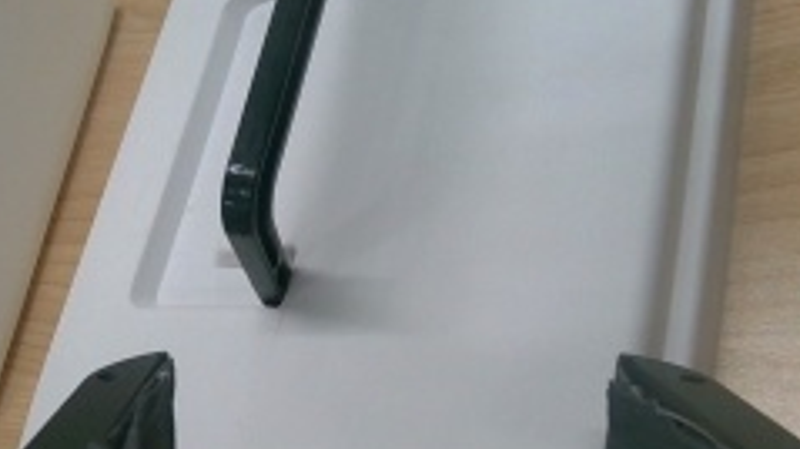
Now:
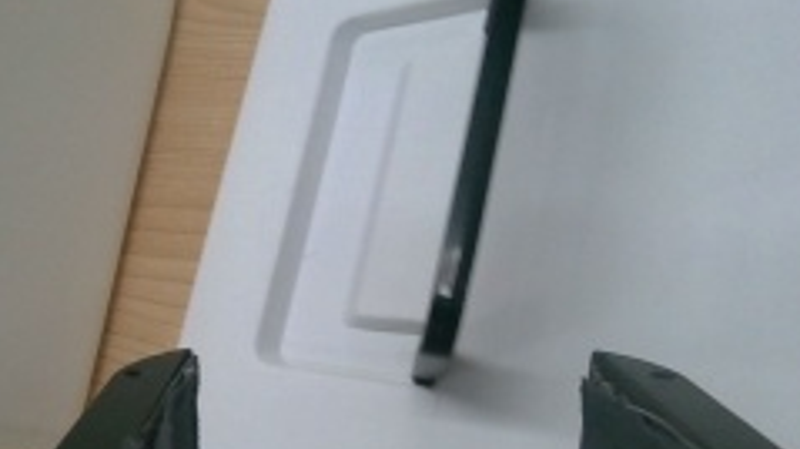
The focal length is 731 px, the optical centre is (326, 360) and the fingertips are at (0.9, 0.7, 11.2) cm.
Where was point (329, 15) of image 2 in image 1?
out of view
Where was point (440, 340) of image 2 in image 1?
[262, 248]
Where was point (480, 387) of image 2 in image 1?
[320, 299]
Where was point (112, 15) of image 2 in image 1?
[42, 18]
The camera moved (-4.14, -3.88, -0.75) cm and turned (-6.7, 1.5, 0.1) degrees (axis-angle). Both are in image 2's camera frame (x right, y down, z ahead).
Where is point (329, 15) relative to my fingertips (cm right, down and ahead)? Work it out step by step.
In image 1: out of view, so can't triangulate
Depth: about 22.9 cm
Right of the camera = (x - centre x) * depth / focal length = (329 - 326) * 22.9 / 731 = 0.1 cm
Down from the camera = (y - centre y) * depth / focal length = (15 - 360) * 22.9 / 731 = -10.8 cm
Offset = (right, down, depth) - fingertips = (0.1, -10.8, 22.9) - (0.9, 0.7, 11.2) = (-0.8, -11.5, 11.7) cm
Would closing now pinch that exact spot? no
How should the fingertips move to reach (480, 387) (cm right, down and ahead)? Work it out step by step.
In image 1: (320, 299)
Lens distortion: small
Corrected for the turn = (320, 299) rotated by (6.7, -1.5, -0.1) degrees = (300, 212)
Shift in x = 300 - 480 = -180 px
Pixels from centre = 300 - 326 = -26 px
Depth = (focal length * move right - pixels from centre * move ahead) / shift = (731 * (-4.14) - (-26) * (-0.75)) / (-180) = (-3026.34 - 19.5) / (-180) = -3045.84 / (-180) = 16.9 cm
Right of the camera = (x - centre x) * depth / focal length = (480 - 326) * 16.9 / 731 = 3.6 cm
Down from the camera = (y - centre y) * depth / focal length = (387 - 360) * 16.9 / 731 = 0.6 cm
Offset = (right, down, depth) - fingertips = (3.6, 0.6, 16.9) - (0.9, 0.7, 11.2) = (2.7, -0.1, 5.7) cm
Would closing now pinch that exact spot? no
